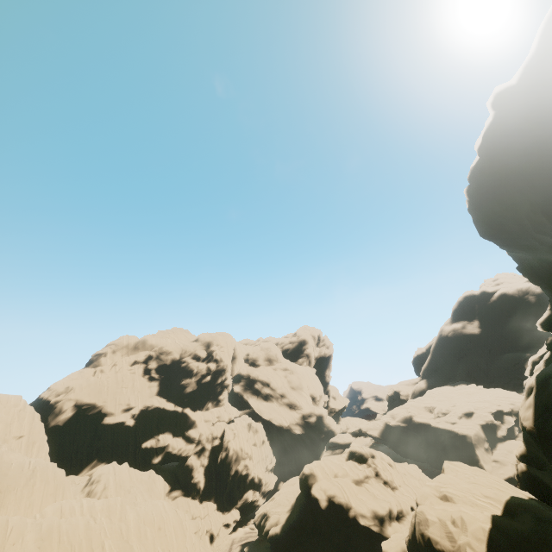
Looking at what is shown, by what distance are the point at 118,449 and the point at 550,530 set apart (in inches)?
2308

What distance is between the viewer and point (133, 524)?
2822 centimetres

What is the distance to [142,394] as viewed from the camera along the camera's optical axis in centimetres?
5831

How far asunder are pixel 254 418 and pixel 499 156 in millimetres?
74211

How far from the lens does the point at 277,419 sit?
70688 millimetres

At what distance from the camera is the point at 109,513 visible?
92.9ft

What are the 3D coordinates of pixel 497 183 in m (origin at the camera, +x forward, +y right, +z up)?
(30.27, 24.26, 10.17)

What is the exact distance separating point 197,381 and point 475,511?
53.2 meters

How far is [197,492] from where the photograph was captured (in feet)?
157

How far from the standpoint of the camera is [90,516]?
27203mm

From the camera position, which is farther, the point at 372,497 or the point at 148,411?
the point at 148,411

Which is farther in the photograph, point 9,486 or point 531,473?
point 9,486

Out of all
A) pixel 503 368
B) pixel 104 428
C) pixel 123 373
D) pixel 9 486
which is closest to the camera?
pixel 9 486

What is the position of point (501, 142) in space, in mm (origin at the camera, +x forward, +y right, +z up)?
(29406, 24030, 14198)

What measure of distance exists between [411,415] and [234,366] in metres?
45.1

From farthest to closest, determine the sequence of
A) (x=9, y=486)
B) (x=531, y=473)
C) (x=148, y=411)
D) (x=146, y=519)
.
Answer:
(x=148, y=411)
(x=146, y=519)
(x=9, y=486)
(x=531, y=473)

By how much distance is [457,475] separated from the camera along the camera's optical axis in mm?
24469

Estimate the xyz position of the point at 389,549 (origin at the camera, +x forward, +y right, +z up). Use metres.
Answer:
(22.81, 9.37, -22.63)

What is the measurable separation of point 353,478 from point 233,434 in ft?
91.5

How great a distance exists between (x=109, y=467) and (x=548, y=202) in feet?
204

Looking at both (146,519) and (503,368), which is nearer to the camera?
(146,519)

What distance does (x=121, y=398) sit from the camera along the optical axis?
54.8m

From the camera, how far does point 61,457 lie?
4697 centimetres
